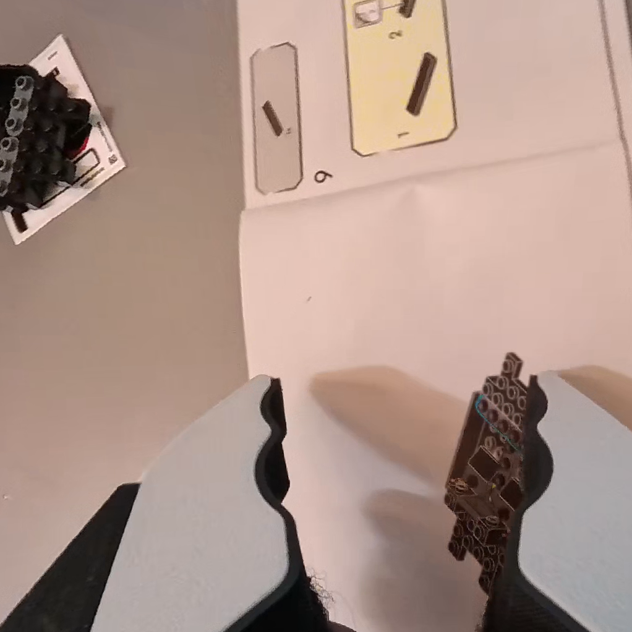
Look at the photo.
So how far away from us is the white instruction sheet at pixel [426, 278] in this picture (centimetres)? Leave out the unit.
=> 15.8
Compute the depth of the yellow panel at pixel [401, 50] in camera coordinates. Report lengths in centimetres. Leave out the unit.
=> 18.4
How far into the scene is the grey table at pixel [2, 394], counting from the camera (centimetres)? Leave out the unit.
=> 20.4
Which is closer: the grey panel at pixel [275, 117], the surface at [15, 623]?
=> surface at [15, 623]
